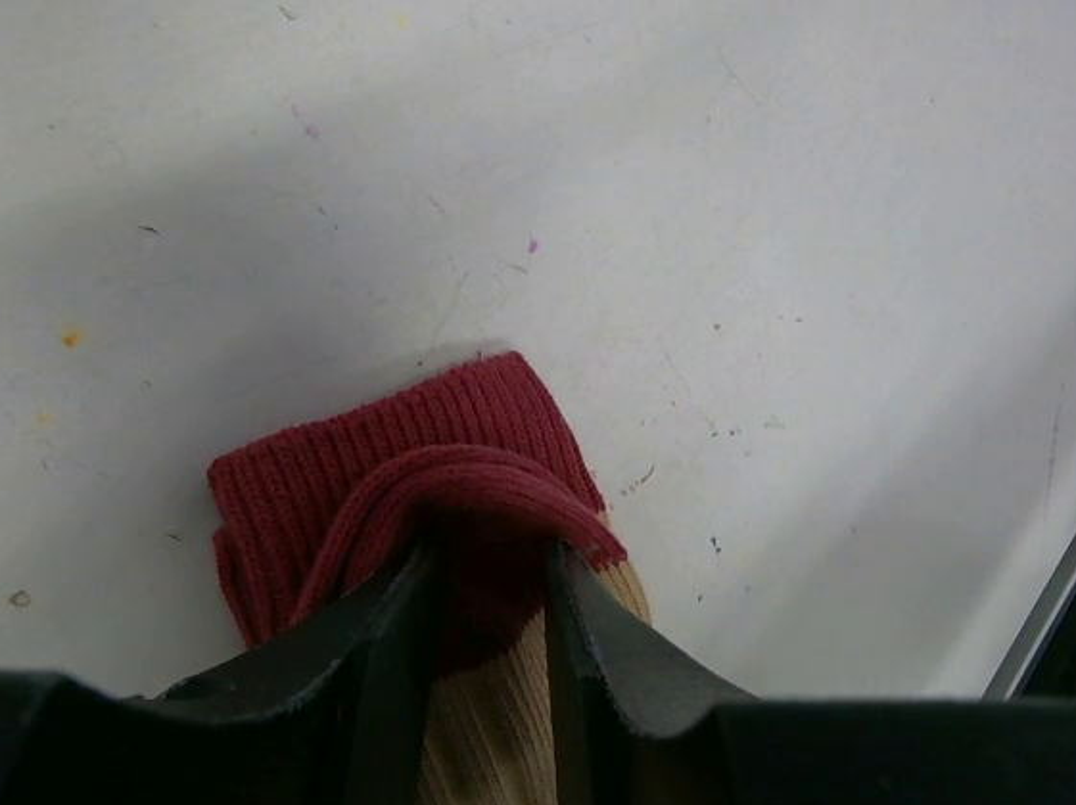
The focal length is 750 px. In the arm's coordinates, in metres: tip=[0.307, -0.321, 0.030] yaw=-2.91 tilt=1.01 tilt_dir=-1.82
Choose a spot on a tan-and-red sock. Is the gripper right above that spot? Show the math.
Tan-and-red sock: at (411, 483)
Spot straight below the gripper: (489, 554)
Error right in the image ≈ -0.018 m
Error up in the image ≈ 0.015 m
Image right, in the arm's axes = (cos(yaw), sin(yaw)) = (cos(-2.91), sin(-2.91)) = (-0.973, -0.230)
Image up, in the arm's axes = (-sin(yaw), cos(yaw)) = (0.230, -0.973)
Move = error right × image right + error up × image up = -0.018 × (-0.973, -0.230) + 0.015 × (0.230, -0.973) = (0.021, -0.010) m
New position = tip + move = (0.307, -0.321) + (0.021, -0.010) = (0.328, -0.331) m
Distance to move = √(0.021² + (-0.010)²) = 0.023 m
Lined up (within 0.02 m)? 0.023 ≥ 0.02, so no
